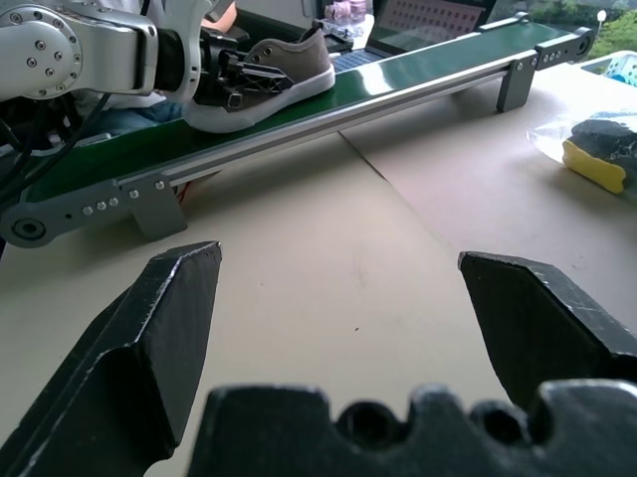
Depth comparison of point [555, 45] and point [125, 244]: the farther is point [555, 45].
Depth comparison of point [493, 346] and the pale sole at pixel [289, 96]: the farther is the pale sole at pixel [289, 96].
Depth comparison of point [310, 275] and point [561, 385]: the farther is point [310, 275].
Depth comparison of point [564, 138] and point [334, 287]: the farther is point [564, 138].
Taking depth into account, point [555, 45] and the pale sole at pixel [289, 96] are 345 mm apart.
